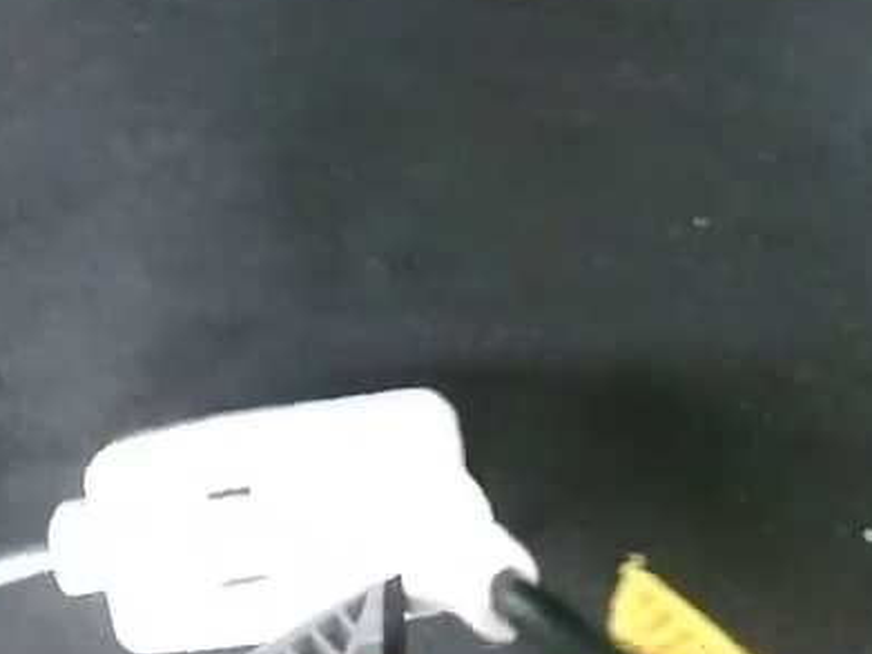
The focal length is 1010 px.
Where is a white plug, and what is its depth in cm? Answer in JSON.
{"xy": [221, 527], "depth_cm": 13.4}
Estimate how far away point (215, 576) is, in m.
0.14
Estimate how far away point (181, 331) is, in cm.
15.6
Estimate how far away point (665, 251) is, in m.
0.15
